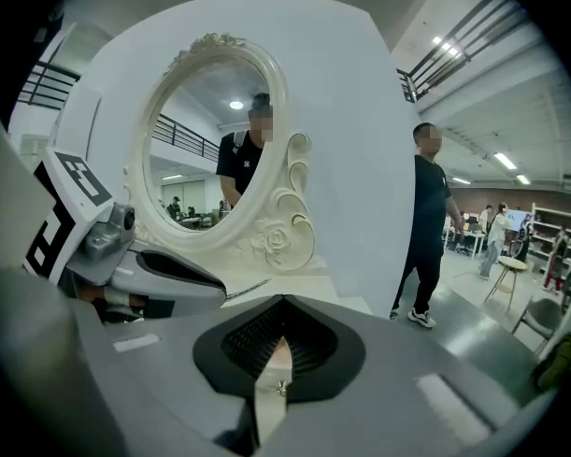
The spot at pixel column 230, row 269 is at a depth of 13.7 inches.
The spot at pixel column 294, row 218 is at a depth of 12.0 inches.
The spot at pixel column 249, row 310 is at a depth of 3.0 inches.
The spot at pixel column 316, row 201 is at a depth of 13.2 inches.
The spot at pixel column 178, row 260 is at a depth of 5.1 inches.
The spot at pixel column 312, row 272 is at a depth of 12.8 inches.
